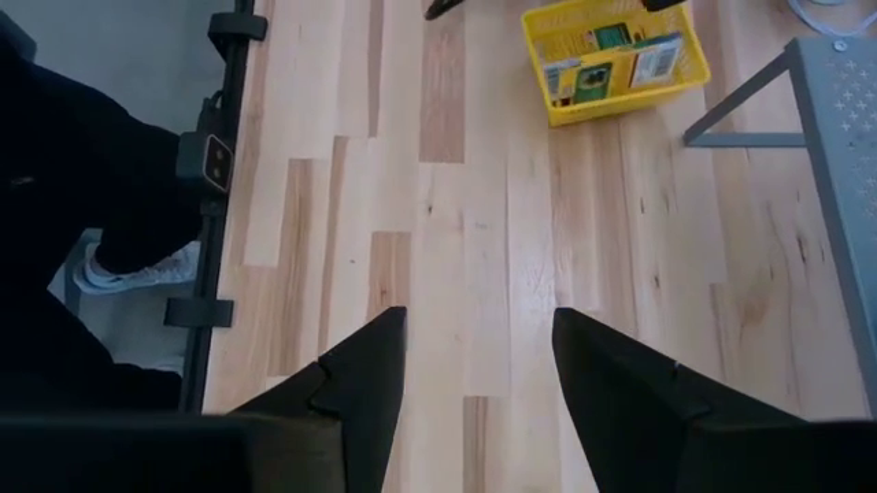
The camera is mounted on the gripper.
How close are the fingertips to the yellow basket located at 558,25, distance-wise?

about 0.44 metres

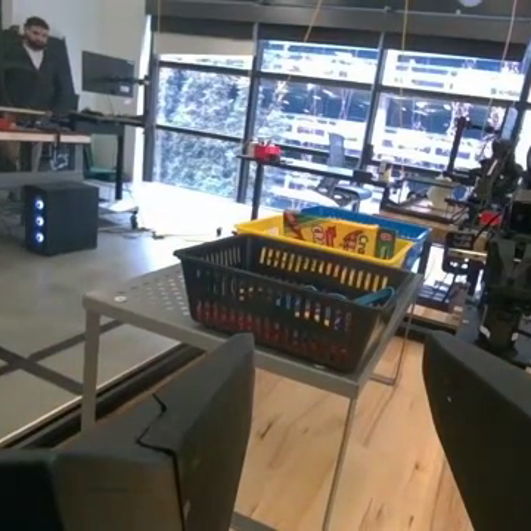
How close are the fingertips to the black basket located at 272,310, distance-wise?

about 0.21 metres

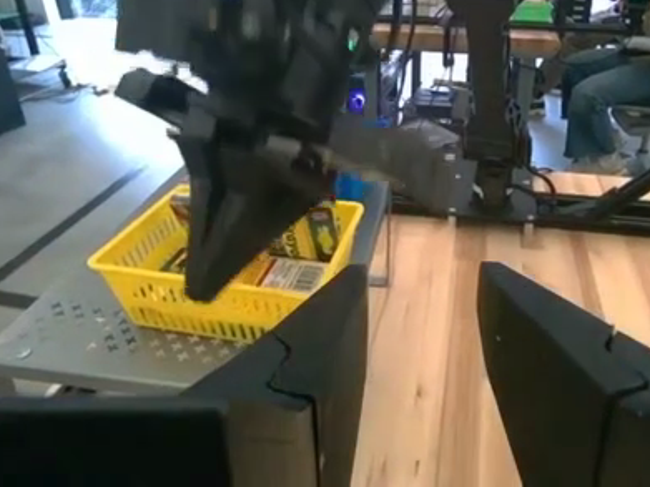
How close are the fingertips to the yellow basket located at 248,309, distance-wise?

about 0.26 metres

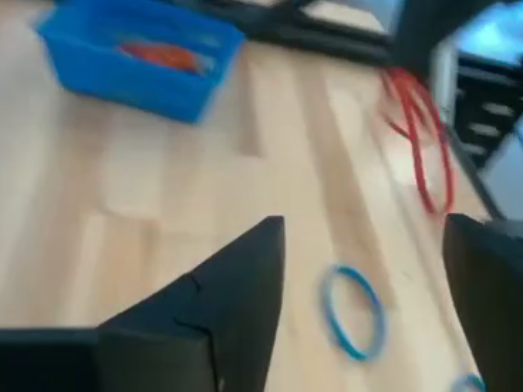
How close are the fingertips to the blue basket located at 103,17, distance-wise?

about 0.45 metres

